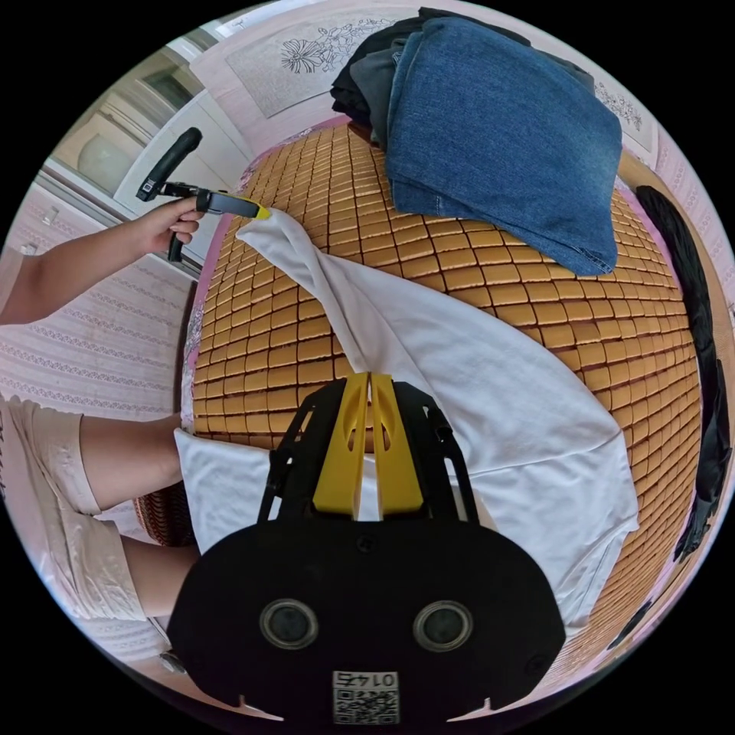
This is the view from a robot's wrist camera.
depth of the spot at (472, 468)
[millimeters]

160 mm.

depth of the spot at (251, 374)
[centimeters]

23.5 cm.

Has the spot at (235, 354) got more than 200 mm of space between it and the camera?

Yes.

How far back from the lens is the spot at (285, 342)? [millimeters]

229 mm.

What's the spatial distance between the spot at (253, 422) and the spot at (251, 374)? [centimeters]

5.6 cm.

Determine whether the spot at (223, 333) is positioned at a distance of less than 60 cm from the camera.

Yes.

